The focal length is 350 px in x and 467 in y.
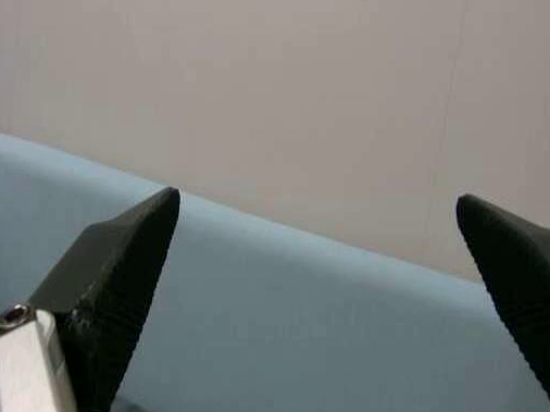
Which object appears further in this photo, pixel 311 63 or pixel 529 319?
pixel 311 63

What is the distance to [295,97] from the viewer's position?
1.660 ft

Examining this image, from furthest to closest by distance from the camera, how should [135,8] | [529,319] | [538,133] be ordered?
[135,8] → [538,133] → [529,319]

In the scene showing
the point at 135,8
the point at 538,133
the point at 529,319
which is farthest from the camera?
the point at 135,8

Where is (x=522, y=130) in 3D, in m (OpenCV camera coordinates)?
(0.311, -0.071, 0.425)

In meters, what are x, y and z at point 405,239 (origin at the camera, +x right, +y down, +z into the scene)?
(0.176, 0.034, 0.463)

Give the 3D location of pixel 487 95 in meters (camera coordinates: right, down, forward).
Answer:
(0.273, -0.107, 0.436)

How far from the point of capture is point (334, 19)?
49.1 cm

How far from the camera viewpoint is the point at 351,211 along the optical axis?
1.583 feet

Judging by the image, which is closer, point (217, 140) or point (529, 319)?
point (529, 319)

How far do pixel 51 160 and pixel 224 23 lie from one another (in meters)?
0.290

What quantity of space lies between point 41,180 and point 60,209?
0.154 ft

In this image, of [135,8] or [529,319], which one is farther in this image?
[135,8]

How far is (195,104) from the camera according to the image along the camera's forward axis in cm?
54.9

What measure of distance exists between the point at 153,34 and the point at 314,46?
0.265 meters

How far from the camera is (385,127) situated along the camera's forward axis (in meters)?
0.471

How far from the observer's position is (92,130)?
1.975ft

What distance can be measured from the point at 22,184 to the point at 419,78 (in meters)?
0.553

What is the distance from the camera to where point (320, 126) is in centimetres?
49.6

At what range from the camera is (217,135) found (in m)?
0.538

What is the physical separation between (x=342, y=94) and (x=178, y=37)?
269mm

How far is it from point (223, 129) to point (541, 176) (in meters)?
0.429

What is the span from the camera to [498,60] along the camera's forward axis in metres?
0.433
